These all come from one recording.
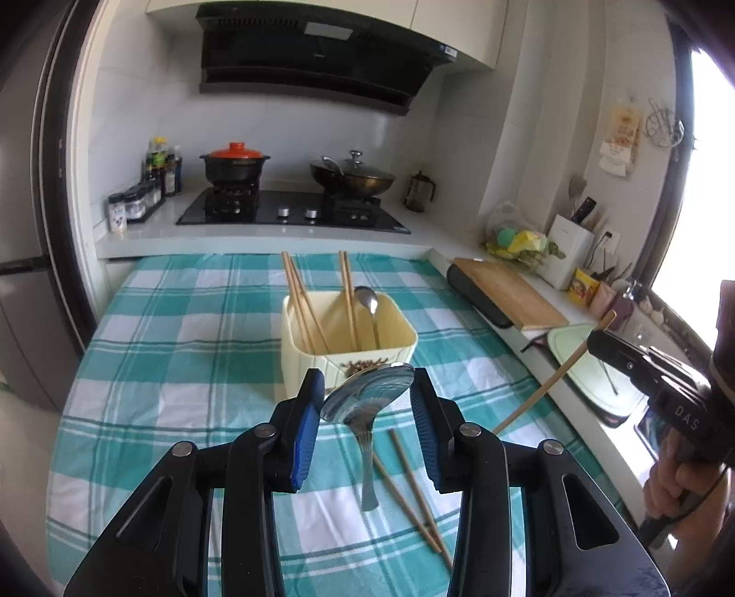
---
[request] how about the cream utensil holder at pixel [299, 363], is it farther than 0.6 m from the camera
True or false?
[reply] False
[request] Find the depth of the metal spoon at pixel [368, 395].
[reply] Approx. 0.113 m
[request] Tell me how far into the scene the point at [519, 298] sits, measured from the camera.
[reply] Approx. 0.648 m
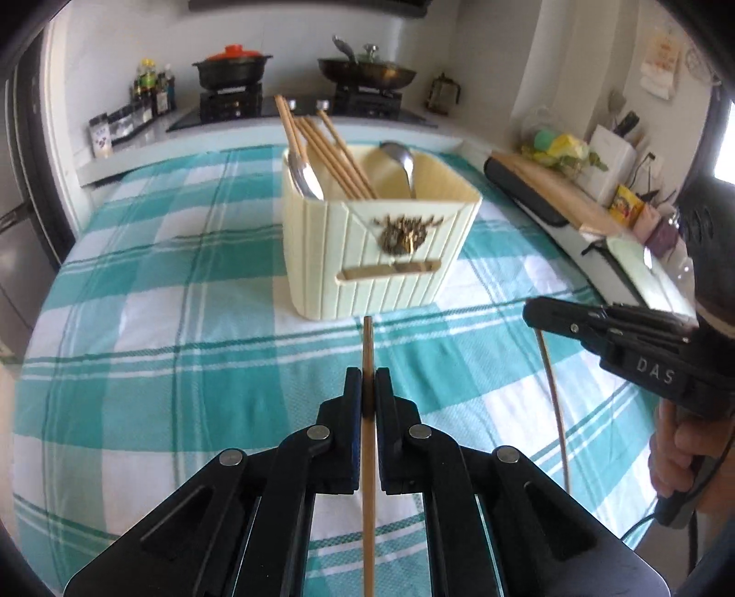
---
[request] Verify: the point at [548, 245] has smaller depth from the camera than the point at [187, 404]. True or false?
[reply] False
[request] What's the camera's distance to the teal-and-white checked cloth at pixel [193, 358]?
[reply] Approx. 0.212 m
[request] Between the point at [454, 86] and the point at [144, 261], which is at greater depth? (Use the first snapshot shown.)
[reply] The point at [454, 86]
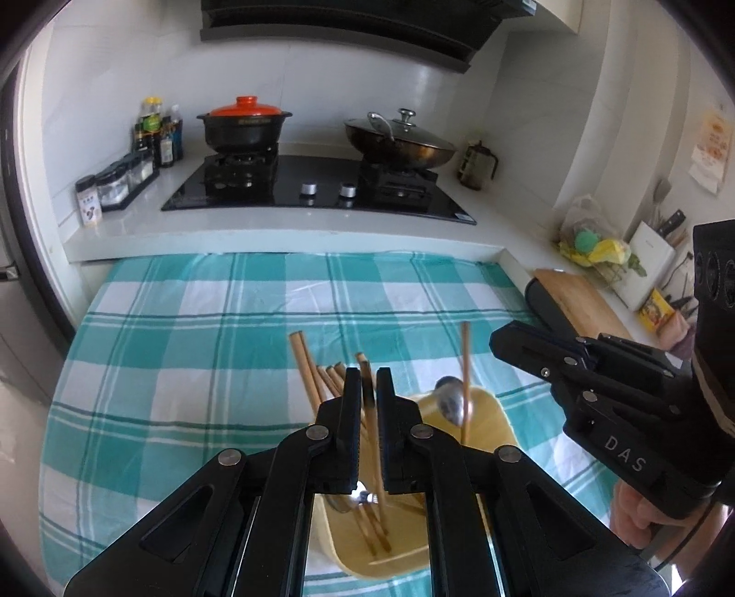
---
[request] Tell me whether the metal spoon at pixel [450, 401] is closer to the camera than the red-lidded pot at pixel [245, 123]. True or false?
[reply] True
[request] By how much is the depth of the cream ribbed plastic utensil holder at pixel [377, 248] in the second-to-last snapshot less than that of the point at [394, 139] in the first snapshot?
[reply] 0.954 m
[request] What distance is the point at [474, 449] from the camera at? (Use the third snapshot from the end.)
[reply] Approx. 0.068 m
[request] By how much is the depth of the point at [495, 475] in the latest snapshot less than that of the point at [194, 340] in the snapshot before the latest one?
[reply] 0.162 m
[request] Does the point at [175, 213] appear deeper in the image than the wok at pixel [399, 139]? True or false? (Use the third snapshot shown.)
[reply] False
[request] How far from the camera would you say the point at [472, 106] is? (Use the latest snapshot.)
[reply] Approx. 0.850 m
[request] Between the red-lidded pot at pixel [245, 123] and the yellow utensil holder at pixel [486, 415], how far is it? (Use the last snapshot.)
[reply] Approx. 0.694 m
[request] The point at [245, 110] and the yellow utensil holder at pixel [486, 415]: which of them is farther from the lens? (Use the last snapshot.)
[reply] The point at [245, 110]
